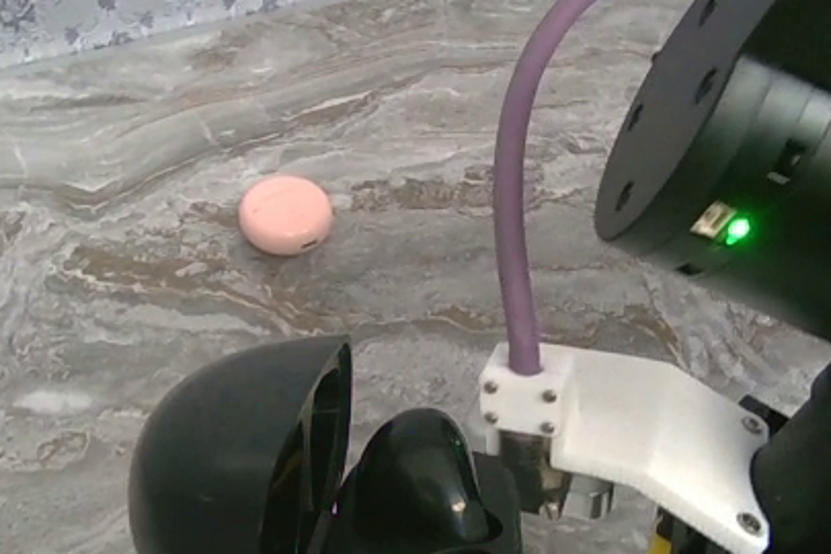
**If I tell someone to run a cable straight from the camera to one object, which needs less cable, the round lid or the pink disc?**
The round lid

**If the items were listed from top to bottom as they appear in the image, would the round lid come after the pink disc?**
Yes

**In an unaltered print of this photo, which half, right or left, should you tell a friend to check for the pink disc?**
Left

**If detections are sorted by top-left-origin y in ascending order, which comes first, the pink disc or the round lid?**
The pink disc

